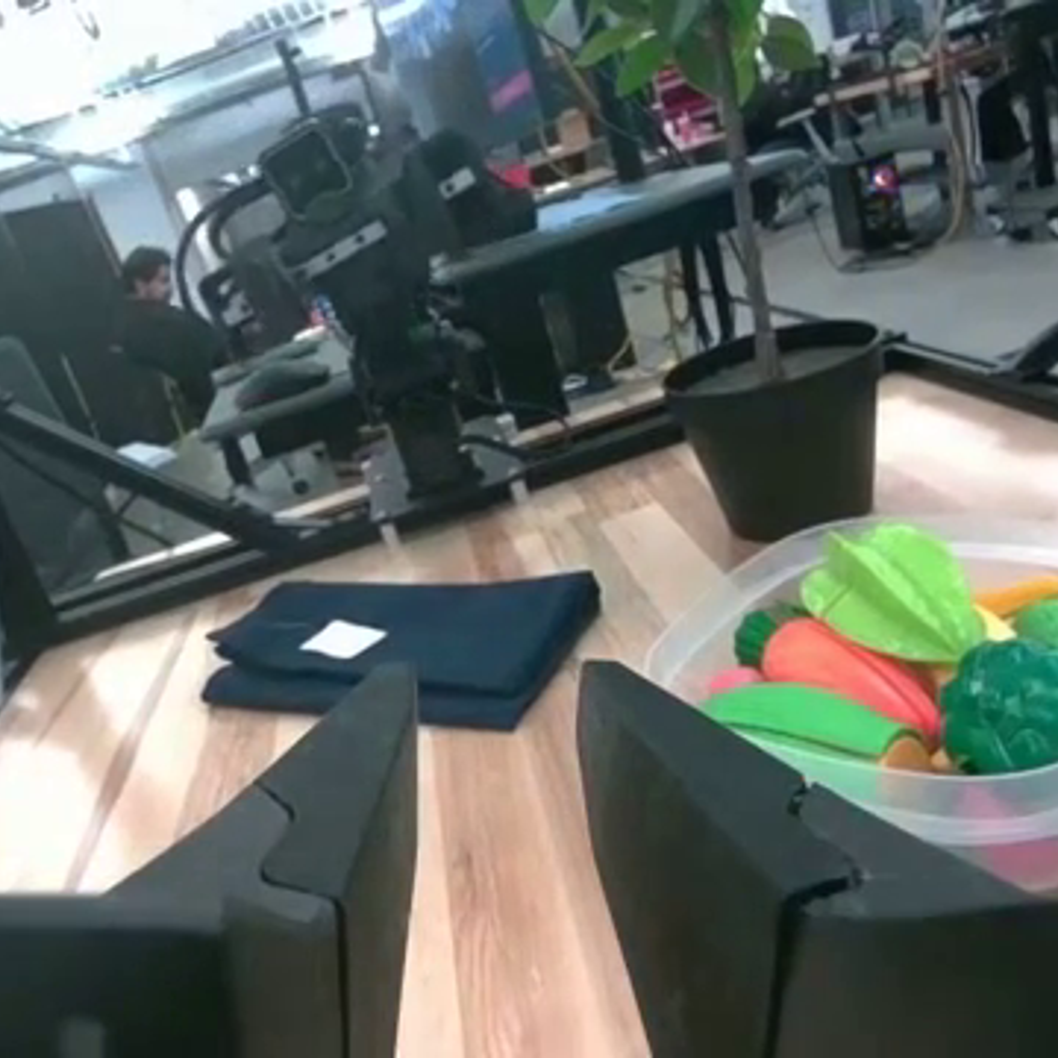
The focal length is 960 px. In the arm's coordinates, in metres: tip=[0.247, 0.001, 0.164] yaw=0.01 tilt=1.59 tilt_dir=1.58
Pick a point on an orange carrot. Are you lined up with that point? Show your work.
Orange carrot: at (841, 674)
Spot straight below the gripper: below the picture
Error right in the picture ~ 0.109 m
Error up in the picture ~ 0.212 m
Picture right, in the arm's axes = (cos(yaw), sin(yaw)) = (cos(0.01), sin(0.01)) = (1.000, 0.010)
Picture up, in the arm's axes = (-sin(yaw), cos(yaw)) = (-0.010, 1.000)
Move = error right * picture right + error up * picture up = 0.109 * (1.000, 0.010) + 0.212 * (-0.010, 1.000) = (0.107, 0.213) m
New position = tip + move = (0.247, 0.001) + (0.107, 0.213) = (0.354, 0.214) m
Length of the move = sqrt(0.107**2 + 0.213**2) = 0.238 m
Lined up (within 0.02 m)? 0.238 >= 0.02, so no
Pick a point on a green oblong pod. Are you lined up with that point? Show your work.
Green oblong pod: at (803, 721)
Spot straight below the gripper: below the picture
Error right in the picture ~ 0.084 m
Error up in the picture ~ 0.179 m
Picture right, in the arm's axes = (cos(yaw), sin(yaw)) = (cos(0.01), sin(0.01)) = (1.000, 0.010)
Picture up, in the arm's axes = (-sin(yaw), cos(yaw)) = (-0.010, 1.000)
Move = error right * picture right + error up * picture up = 0.084 * (1.000, 0.010) + 0.179 * (-0.010, 1.000) = (0.082, 0.180) m
New position = tip + move = (0.247, 0.001) + (0.082, 0.180) = (0.329, 0.181) m
Length of the move = sqrt(0.082**2 + 0.180**2) = 0.198 m
Lined up (within 0.02 m)? 0.198 >= 0.02, so no
